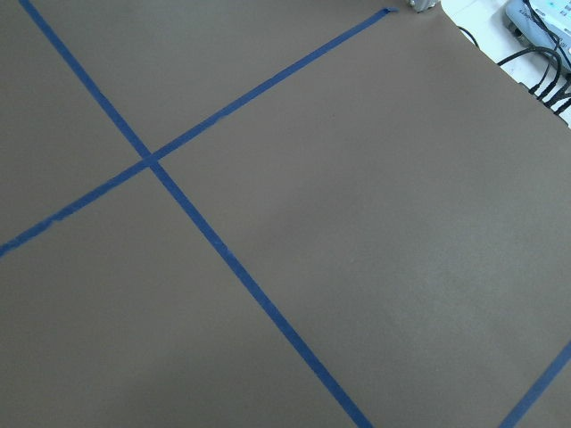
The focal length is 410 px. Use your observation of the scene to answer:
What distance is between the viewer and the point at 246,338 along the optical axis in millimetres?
359

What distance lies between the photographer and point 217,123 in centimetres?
43.3

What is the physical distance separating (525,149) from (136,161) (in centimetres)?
42.1

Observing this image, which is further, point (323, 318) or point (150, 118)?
point (150, 118)

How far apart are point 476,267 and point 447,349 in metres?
0.09

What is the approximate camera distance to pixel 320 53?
18.91 inches

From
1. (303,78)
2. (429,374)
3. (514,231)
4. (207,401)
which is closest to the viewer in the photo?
(207,401)

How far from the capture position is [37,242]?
36.9 cm

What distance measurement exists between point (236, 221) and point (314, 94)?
0.17 meters

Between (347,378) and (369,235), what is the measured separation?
0.13 meters

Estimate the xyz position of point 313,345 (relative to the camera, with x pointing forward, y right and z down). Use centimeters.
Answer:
(36.2, 2.4, 11.7)

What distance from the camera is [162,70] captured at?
45.0 cm

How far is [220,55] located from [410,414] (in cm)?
40.9

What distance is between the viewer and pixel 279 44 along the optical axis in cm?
48.0

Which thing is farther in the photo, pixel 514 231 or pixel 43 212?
pixel 514 231

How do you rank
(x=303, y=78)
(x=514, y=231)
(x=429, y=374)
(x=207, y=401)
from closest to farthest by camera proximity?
(x=207, y=401), (x=429, y=374), (x=514, y=231), (x=303, y=78)

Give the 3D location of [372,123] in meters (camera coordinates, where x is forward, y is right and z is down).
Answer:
(0.453, 0.094, -0.098)

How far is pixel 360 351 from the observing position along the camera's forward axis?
365mm

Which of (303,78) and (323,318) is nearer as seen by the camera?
(323,318)

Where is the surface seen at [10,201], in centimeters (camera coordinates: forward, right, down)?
(38.0, -25.5, -1.1)

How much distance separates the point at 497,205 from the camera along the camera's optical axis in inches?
17.01

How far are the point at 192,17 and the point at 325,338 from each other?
386 millimetres

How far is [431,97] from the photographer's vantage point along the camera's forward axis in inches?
18.66
